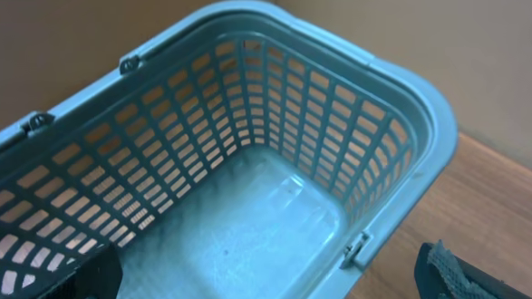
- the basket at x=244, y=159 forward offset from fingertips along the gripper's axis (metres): 0.398
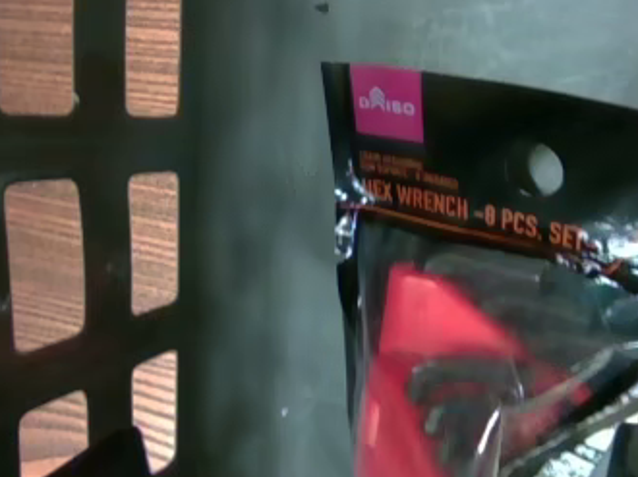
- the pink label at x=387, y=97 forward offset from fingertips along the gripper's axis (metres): 0.035
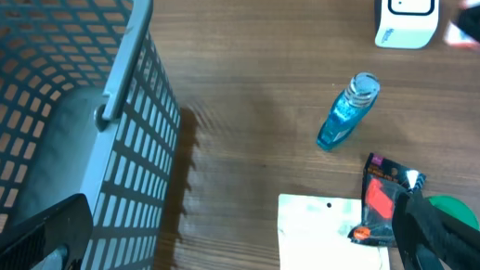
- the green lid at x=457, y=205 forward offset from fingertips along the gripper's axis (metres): 0.192
